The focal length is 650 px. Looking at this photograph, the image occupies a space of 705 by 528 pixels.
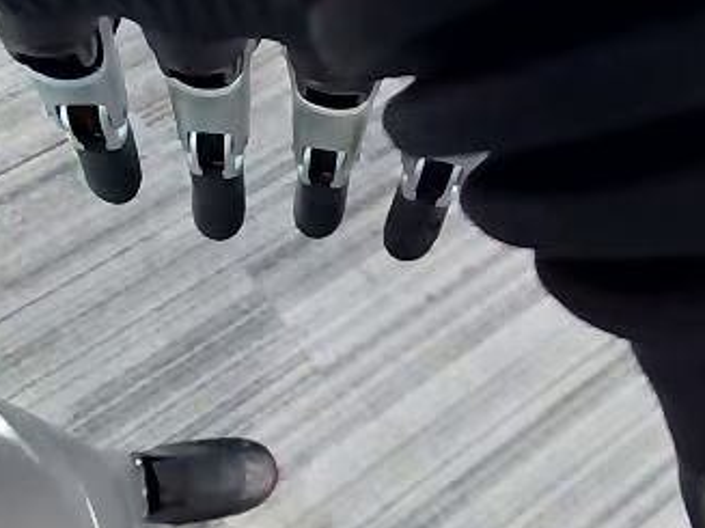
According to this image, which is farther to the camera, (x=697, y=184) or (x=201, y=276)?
(x=201, y=276)

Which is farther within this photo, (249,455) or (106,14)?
(249,455)

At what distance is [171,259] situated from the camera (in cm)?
58.7

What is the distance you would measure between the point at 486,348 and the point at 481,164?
547 millimetres

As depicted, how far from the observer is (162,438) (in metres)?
0.535

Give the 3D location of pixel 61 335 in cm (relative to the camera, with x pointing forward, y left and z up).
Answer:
(55.2, 24.8, -6.2)

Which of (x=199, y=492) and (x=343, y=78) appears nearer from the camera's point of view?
(x=343, y=78)

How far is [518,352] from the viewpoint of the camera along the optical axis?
602 mm

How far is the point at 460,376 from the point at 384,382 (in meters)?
0.070

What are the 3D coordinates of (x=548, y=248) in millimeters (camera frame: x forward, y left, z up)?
(68, -20, 1)

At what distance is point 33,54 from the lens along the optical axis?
0.118 meters

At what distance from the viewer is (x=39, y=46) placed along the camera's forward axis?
11.2cm

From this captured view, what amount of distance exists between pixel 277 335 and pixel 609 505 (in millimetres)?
334

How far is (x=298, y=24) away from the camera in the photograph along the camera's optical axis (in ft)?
0.284

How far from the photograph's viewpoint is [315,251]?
0.610 m

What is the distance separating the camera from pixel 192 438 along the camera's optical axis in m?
0.539

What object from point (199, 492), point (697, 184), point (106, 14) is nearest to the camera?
point (697, 184)

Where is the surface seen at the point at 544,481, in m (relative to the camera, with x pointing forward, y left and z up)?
(0.564, -0.171, -0.195)

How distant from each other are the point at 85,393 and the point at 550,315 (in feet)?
1.397

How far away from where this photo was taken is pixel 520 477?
0.562 meters

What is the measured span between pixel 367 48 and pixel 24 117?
0.637m

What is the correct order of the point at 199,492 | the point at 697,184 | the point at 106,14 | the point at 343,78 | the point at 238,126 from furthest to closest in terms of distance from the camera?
the point at 199,492
the point at 238,126
the point at 343,78
the point at 106,14
the point at 697,184

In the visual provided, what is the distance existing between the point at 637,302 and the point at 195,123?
12.6 cm
